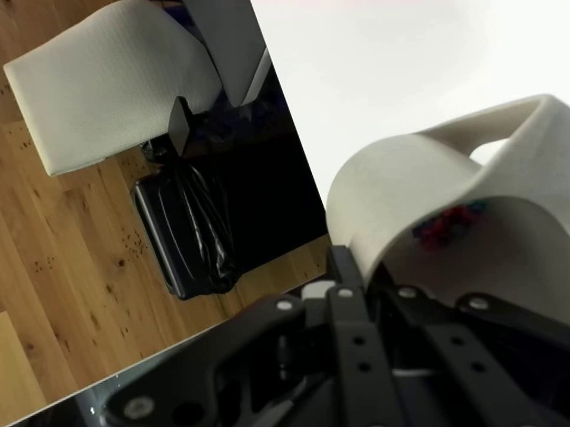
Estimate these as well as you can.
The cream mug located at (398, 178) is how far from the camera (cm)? 15.5
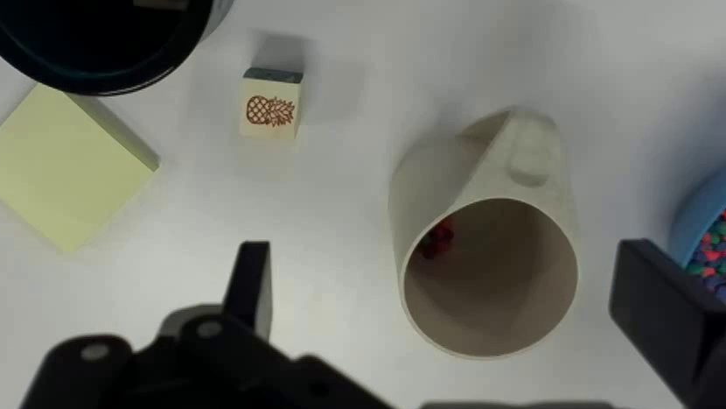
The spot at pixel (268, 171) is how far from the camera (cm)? 37.3
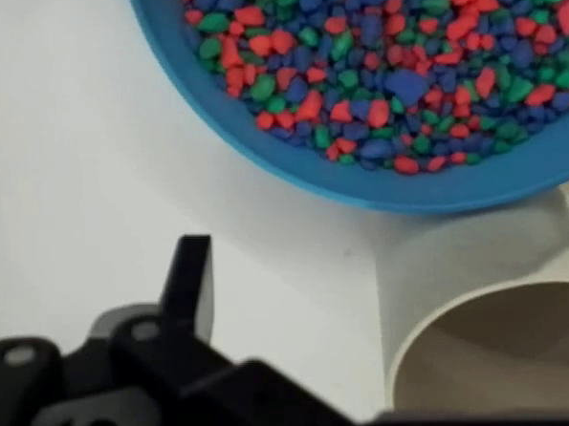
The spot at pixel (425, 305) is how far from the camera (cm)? 19.8
